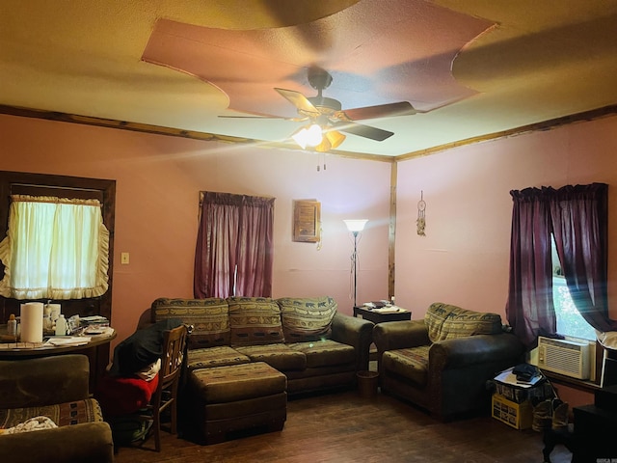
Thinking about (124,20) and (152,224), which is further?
(152,224)

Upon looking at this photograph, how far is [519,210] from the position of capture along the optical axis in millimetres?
4328

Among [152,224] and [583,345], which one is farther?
[152,224]

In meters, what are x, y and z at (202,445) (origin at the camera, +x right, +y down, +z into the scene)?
(-0.76, 1.54, 3.36)

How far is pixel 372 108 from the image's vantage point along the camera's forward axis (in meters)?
2.96

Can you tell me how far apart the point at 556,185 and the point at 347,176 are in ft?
7.99

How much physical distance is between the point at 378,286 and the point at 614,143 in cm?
313

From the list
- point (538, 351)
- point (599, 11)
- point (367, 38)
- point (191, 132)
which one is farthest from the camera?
point (191, 132)

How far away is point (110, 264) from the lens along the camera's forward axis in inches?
176

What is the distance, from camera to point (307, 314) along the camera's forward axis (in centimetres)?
499

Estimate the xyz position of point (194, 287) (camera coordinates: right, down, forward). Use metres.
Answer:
(-1.20, 0.59, 4.88)

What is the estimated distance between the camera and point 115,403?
3129 mm

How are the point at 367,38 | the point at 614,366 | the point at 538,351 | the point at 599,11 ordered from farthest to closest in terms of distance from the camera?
the point at 538,351
the point at 614,366
the point at 367,38
the point at 599,11

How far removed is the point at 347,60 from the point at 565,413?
3.18 meters

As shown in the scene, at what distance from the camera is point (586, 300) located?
372 cm

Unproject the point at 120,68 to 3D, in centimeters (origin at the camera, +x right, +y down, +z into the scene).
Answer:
(-123, -108, 306)

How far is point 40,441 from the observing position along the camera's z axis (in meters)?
1.97

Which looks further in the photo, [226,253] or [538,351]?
[226,253]

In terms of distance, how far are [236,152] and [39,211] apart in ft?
6.59

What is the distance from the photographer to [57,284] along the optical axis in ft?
13.9

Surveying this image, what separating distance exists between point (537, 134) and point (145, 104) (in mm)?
3494

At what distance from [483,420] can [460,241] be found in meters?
1.86

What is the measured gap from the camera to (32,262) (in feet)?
13.6
